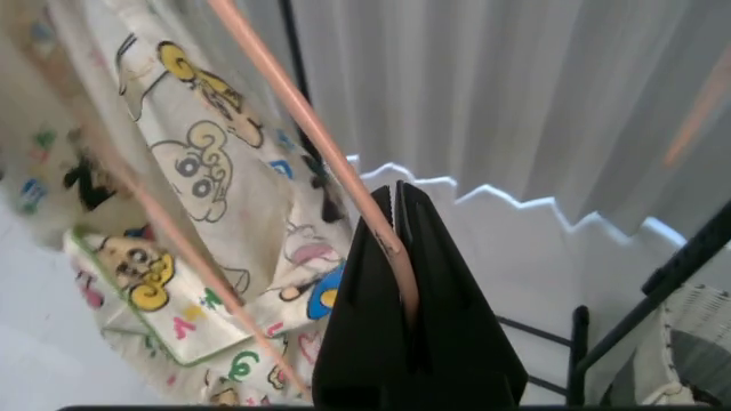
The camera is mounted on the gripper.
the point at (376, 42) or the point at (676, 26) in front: The point at (676, 26)
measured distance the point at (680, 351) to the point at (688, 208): 0.581m
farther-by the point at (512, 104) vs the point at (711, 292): 0.479m
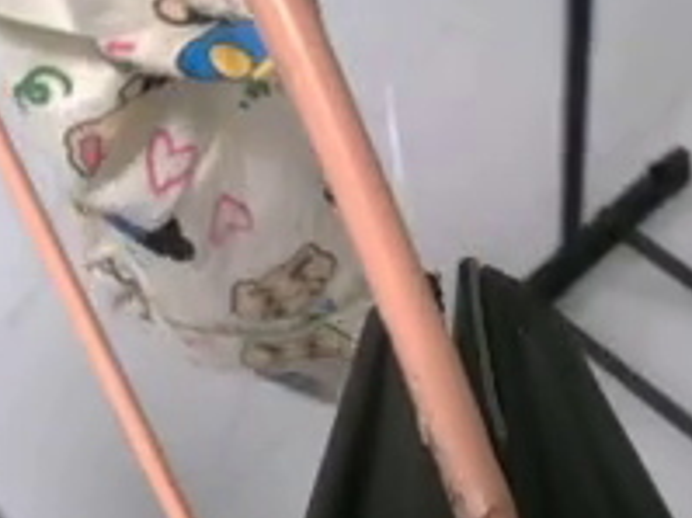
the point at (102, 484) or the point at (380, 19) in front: The point at (102, 484)
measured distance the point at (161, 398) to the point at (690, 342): 0.593m
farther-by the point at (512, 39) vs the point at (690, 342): 0.286m
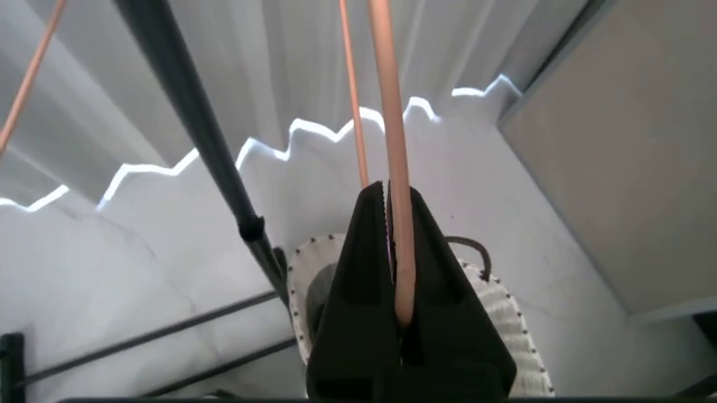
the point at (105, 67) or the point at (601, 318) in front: The point at (105, 67)
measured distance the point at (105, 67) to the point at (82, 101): 0.136m
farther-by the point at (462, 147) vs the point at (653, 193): 0.344m
